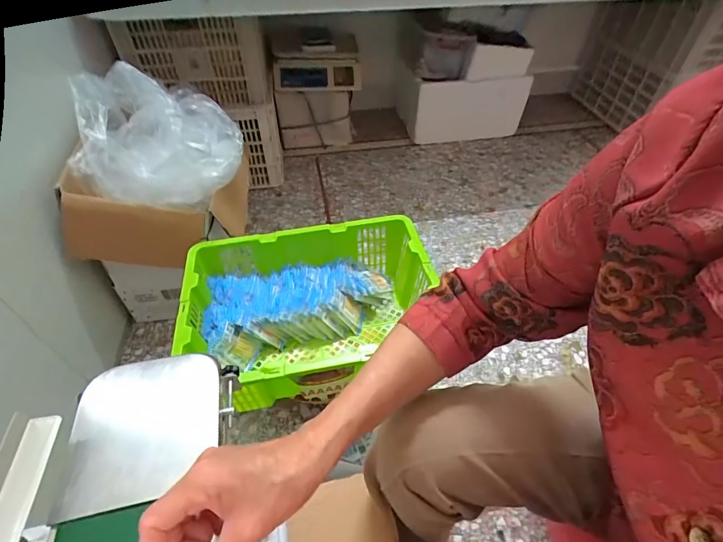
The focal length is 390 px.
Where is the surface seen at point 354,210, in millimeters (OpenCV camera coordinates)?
(-28, -234, 1501)

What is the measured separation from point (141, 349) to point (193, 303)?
0.387 metres

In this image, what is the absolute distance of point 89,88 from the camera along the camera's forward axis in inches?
33.22

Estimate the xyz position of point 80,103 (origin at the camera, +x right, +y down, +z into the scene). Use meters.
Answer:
(-0.592, -0.353, 0.824)

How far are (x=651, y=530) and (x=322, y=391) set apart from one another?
1.813ft

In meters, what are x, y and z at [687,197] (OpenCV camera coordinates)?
(0.153, -0.035, 0.183)

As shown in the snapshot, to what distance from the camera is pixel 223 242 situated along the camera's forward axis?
0.831 m

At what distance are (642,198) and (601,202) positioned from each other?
40 millimetres

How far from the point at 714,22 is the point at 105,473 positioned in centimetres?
220.4

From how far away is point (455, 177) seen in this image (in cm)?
166.8

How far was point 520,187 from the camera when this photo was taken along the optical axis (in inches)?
62.63

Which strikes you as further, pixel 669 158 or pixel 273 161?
pixel 273 161

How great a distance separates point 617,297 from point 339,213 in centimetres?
127.2

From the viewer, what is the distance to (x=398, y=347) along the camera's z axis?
35.0cm

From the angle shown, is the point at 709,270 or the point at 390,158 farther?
the point at 390,158

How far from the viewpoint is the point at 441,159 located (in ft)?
5.901

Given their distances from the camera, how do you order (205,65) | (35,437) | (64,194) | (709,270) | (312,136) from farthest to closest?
(312,136), (205,65), (64,194), (35,437), (709,270)

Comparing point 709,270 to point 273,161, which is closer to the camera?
point 709,270

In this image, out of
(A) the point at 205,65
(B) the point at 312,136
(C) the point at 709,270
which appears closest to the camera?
(C) the point at 709,270

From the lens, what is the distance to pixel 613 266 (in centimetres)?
22.3

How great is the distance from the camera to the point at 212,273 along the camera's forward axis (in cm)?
84.0

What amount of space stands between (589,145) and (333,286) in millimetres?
1604

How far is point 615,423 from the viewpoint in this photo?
0.270m
